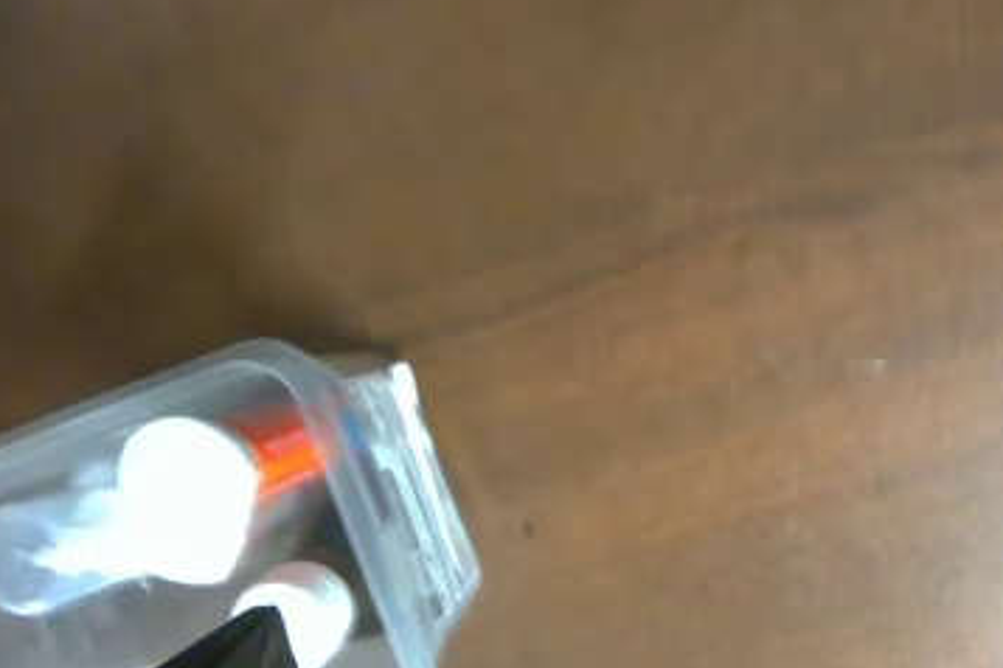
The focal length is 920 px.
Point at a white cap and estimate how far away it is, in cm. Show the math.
Position in the image: (299, 588)
Edge pixels: (265, 574), (342, 648)
Size in the image = √((342 − 265)² + (648 − 574)²) = 107 px
True size ≈ 3.2 cm
Depth = focal length × true size / size in the image = 920 × 3.2 / 107 = 27.5 cm
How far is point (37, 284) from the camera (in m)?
0.395
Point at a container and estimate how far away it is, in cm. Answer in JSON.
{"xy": [12, 588], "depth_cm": 24.4}
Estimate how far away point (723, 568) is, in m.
0.363
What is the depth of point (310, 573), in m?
0.274
